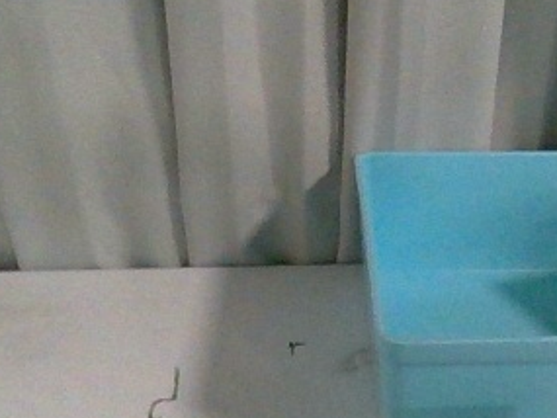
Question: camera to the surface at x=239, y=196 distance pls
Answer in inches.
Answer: Estimated at 23.6 in.

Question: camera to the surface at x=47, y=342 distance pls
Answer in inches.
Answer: Estimated at 21.9 in.

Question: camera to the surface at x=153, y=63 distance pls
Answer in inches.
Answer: Estimated at 22.0 in.

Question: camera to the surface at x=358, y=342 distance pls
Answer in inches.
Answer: Estimated at 21.2 in.

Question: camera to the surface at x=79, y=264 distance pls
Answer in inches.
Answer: Estimated at 25.2 in.

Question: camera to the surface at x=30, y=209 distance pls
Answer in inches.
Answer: Estimated at 24.1 in.

